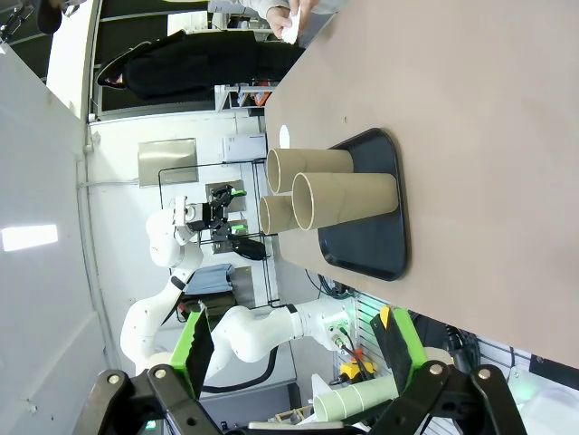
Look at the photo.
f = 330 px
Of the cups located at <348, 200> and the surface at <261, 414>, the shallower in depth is the cups located at <348, 200>.
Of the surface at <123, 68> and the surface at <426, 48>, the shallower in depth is the surface at <426, 48>.
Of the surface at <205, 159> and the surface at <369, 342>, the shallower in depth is the surface at <369, 342>.
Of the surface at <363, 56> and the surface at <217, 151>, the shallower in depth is the surface at <363, 56>.
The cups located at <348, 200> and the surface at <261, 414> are 5.28 metres apart.
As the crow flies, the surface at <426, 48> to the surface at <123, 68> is 2.45 metres.
